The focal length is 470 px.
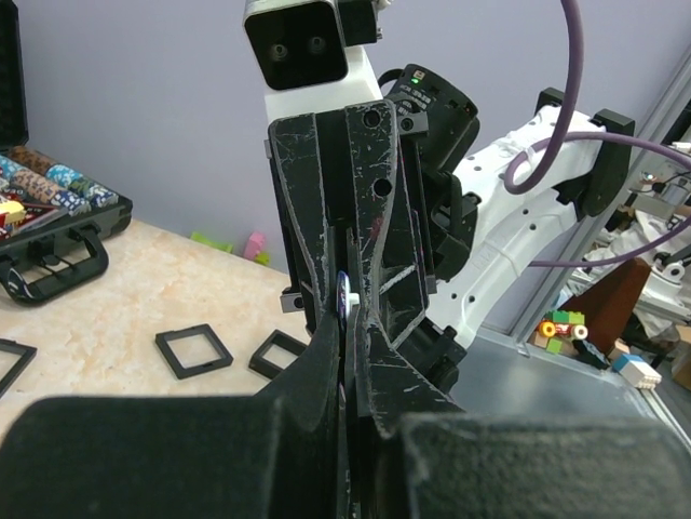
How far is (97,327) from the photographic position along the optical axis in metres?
0.55

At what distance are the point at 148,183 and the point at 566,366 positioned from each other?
81.8 centimetres

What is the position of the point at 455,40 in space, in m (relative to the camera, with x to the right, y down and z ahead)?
(0.156, -0.312, 0.659)

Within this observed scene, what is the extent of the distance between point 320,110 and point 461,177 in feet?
0.65

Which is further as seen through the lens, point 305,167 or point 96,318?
point 96,318

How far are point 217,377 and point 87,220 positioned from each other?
11.33 inches

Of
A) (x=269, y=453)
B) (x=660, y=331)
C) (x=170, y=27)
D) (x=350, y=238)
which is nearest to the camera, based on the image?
(x=269, y=453)

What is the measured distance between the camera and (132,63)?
71.5 cm

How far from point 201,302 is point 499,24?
57.1cm

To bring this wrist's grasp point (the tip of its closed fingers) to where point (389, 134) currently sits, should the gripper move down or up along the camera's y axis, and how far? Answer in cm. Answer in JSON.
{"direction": "up", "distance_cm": 7.3}

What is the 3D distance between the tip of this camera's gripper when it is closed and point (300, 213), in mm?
64

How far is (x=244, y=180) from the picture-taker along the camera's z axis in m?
0.79

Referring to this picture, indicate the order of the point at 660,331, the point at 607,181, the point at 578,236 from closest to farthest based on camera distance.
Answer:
the point at 607,181, the point at 578,236, the point at 660,331

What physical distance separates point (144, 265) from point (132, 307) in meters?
0.10

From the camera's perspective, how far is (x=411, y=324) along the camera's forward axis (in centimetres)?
21.0

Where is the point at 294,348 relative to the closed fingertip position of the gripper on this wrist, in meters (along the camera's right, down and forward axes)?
(-0.071, 0.100, 0.478)

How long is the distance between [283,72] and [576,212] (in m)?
0.39

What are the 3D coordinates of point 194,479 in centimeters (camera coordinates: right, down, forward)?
(-1.0, 1.4, 3.1)

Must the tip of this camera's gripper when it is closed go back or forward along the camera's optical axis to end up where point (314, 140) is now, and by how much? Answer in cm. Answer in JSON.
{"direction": "forward", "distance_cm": 5.7}

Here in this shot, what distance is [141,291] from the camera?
0.63 m

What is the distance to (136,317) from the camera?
585 mm

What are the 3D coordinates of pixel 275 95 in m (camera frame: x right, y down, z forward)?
(-0.035, -0.081, 0.232)

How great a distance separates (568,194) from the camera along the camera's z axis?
18.71 inches

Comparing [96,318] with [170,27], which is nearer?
[96,318]

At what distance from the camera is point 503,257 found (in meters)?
0.50

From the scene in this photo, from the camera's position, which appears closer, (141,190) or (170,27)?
(170,27)

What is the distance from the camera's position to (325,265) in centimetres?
17.9
